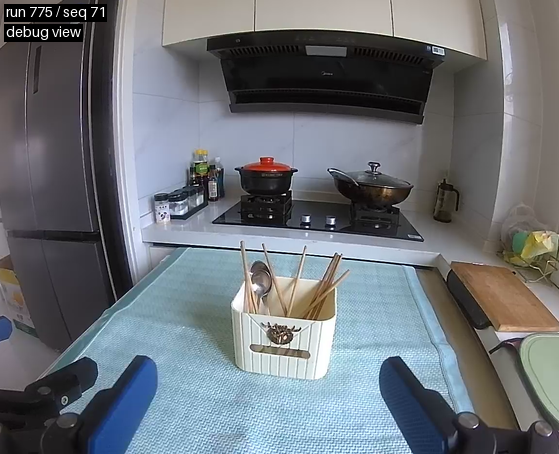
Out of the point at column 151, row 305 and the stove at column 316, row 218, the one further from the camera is the stove at column 316, row 218.
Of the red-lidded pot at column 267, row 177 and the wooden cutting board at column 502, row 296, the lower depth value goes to the wooden cutting board.
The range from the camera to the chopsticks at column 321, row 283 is 0.533 m.
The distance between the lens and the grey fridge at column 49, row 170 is 0.966 m.
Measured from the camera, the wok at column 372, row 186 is 1.030 m away.
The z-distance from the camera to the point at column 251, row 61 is 1.143 m.
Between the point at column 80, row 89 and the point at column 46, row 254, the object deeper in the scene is the point at column 46, row 254.
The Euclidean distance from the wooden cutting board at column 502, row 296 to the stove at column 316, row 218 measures 0.737 m.
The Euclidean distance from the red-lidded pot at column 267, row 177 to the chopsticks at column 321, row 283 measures 0.696 m.
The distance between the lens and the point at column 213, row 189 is 1.427 m.
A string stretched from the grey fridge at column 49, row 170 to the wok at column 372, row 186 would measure 1.291 m.
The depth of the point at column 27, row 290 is 1.234 m.
